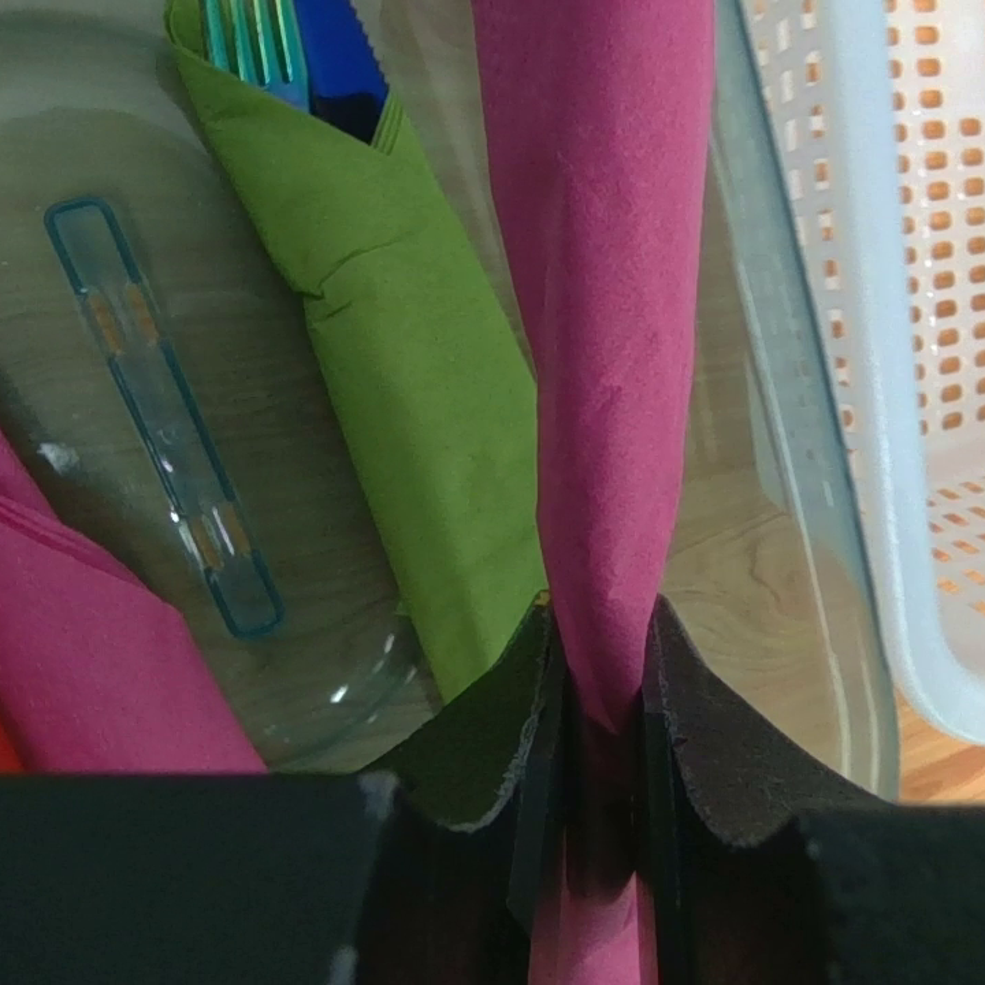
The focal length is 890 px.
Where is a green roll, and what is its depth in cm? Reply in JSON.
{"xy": [402, 349], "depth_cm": 20.8}
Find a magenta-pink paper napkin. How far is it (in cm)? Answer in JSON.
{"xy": [598, 246], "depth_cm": 9.7}
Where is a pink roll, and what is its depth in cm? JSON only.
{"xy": [32, 594], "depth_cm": 17.5}
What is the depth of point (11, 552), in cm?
17.3
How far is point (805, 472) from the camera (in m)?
0.198
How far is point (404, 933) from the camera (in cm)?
3.5
